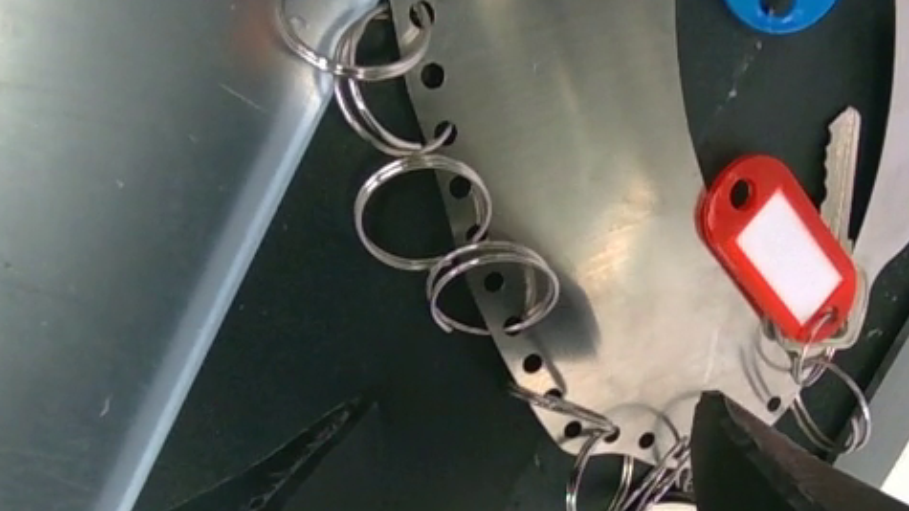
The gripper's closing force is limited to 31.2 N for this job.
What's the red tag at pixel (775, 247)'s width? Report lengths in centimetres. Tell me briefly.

I'd estimate 2.5 cm.

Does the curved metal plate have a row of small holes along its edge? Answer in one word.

Yes

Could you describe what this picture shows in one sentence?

A curved metal plate with holes along its edge holds several metal split rings over a dark surface, with a key on a red tag at the right and dark gripper tips at the bottom.

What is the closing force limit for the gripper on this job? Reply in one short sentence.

The closing force limit is 31.2 N.

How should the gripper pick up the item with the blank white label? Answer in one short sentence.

Grip the red plastic tag by its sides and lift gently, since a key and metal rings are attached to it.

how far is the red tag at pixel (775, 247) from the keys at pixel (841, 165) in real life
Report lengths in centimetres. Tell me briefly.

~2.4 cm

